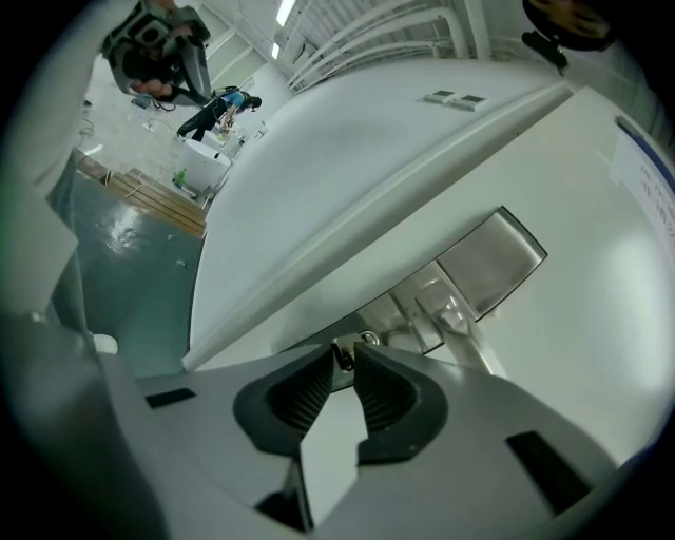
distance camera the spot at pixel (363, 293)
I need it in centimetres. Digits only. 18.6
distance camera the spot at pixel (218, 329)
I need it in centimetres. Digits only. 38.6
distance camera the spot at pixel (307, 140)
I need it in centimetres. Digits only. 59.2
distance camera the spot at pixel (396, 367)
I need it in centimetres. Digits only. 6.8
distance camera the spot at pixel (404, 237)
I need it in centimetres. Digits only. 18.3
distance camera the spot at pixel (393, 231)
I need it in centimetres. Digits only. 19.3
